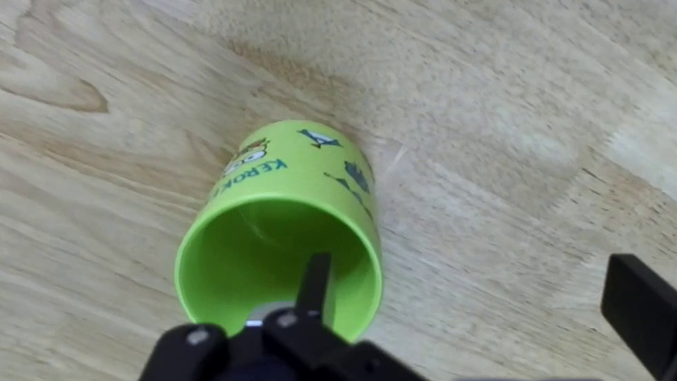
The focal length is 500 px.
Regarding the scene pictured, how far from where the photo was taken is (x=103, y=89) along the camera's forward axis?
0.903ft

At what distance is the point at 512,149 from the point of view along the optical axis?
0.28m

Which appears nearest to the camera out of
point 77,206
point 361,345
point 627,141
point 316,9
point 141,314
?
point 361,345

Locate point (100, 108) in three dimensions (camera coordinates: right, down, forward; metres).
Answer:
(-0.125, -0.043, 0.280)

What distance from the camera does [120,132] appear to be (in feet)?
0.93

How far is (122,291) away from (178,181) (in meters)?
0.09

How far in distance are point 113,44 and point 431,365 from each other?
0.921ft

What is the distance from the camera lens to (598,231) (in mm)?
302

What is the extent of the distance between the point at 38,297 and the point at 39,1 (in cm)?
18.2

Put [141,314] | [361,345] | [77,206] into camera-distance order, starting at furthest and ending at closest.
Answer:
[141,314], [77,206], [361,345]

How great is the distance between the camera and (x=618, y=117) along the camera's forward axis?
271 millimetres

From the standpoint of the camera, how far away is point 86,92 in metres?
0.28

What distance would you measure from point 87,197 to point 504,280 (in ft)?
0.85

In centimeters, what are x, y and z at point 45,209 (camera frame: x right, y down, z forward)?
(-16.9, 1.1, 30.6)

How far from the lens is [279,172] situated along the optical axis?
0.21 metres

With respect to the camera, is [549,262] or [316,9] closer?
[316,9]

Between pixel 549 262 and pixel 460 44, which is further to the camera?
pixel 549 262

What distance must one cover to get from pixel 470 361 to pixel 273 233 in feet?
0.56

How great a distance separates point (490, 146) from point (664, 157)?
0.340 ft

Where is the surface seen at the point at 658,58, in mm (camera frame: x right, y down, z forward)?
(169, -70, 258)

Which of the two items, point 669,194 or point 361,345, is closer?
point 361,345

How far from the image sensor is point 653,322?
0.12 m

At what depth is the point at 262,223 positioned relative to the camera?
0.30m
